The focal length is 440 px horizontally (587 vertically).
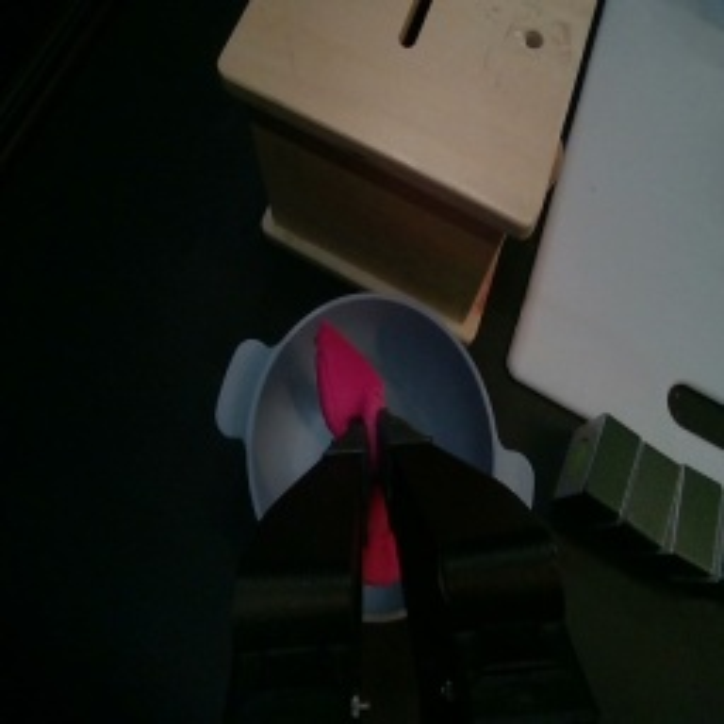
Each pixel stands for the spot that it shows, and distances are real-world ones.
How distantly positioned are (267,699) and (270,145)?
0.24 metres

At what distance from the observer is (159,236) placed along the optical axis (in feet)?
1.14

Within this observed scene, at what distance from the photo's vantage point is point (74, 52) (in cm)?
39.2

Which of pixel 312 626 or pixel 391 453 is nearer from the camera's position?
pixel 312 626

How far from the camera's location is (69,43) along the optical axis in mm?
388

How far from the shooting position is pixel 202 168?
0.36m

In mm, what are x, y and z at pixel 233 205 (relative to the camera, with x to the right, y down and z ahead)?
(-103, -95, 353)

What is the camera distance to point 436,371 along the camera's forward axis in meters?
0.28

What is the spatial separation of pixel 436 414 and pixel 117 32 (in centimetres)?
39.1

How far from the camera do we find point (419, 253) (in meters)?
0.28

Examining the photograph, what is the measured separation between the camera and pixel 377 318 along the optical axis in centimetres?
27.5

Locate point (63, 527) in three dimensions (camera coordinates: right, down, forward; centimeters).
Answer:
(-20.0, 8.3, 29.3)

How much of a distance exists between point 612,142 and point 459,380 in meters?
0.22

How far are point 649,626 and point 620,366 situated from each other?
0.424 feet

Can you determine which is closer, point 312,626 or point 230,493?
point 312,626

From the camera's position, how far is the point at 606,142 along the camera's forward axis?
1.150ft

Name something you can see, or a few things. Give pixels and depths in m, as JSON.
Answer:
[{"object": "blue-grey bowl", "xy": [284, 425], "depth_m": 0.264}]

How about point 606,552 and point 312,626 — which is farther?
point 606,552
